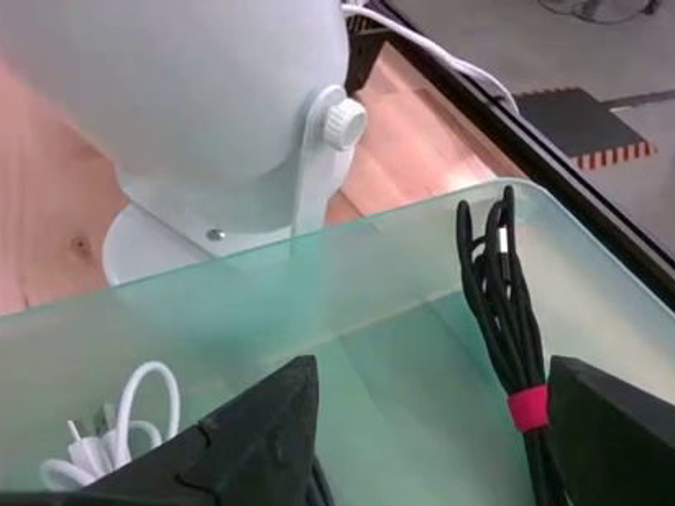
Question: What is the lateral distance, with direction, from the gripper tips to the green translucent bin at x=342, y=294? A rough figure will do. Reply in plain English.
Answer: Probably 34mm to the left.

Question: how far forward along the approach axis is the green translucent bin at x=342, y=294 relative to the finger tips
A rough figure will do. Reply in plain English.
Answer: Roughly 135mm ahead of the tips.

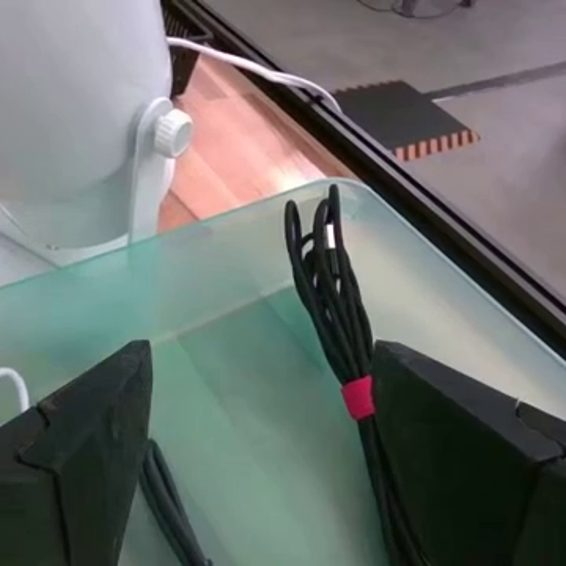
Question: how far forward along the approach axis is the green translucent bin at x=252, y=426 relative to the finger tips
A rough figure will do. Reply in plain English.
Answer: Roughly 98mm ahead of the tips.

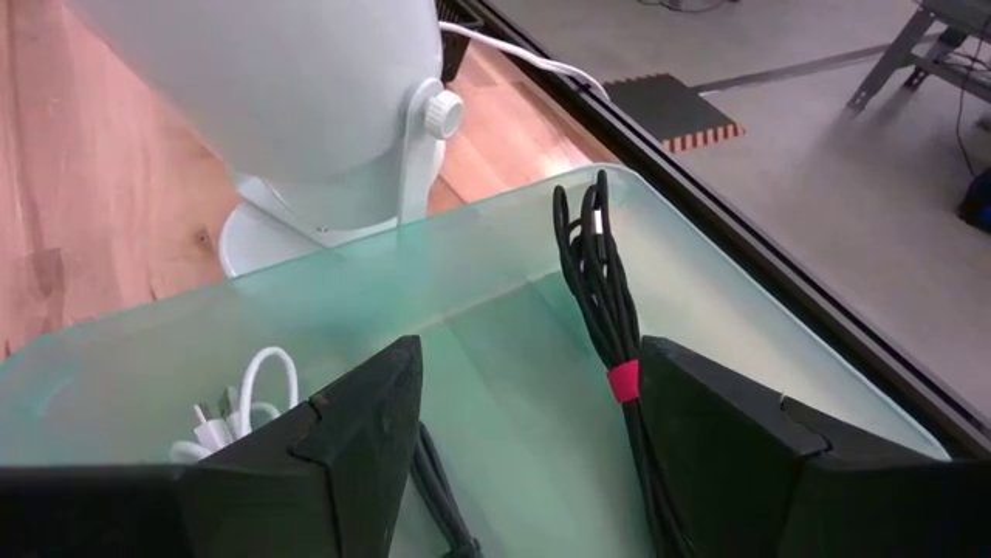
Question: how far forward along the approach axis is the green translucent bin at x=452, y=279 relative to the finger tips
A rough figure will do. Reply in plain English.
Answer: Roughly 139mm ahead of the tips.

